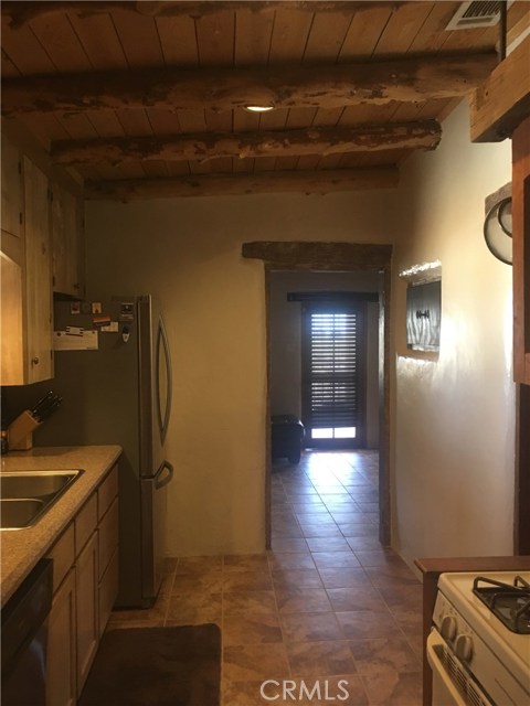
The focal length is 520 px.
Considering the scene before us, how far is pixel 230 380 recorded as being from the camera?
3.69 meters

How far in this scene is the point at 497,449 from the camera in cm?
220

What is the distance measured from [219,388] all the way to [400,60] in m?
2.30

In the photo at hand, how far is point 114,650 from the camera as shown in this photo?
100 inches

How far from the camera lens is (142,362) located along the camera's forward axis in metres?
2.93

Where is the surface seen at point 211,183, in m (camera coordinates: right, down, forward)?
(-0.37, -1.16, 3.55)

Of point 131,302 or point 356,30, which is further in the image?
point 131,302

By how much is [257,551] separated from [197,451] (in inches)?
32.9

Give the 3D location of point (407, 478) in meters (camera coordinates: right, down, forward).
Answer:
(0.94, 0.82, 3.39)

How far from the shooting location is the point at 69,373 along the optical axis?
2912mm

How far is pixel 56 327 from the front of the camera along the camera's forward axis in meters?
2.89

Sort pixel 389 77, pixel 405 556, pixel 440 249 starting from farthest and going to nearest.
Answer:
1. pixel 405 556
2. pixel 440 249
3. pixel 389 77

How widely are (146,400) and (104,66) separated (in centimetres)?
166

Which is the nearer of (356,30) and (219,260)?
(356,30)

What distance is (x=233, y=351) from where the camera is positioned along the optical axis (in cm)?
368

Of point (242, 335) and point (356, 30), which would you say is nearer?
point (356, 30)

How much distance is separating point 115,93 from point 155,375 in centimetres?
154

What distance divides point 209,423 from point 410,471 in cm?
140

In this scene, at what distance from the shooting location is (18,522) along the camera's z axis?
2160mm

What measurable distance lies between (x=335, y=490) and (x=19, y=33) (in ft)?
14.4

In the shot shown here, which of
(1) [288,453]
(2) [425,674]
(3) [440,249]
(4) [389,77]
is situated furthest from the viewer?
(1) [288,453]

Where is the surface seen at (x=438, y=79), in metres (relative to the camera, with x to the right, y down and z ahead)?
(0.72, -1.12, 2.13)

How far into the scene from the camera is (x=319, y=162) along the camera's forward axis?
133 inches
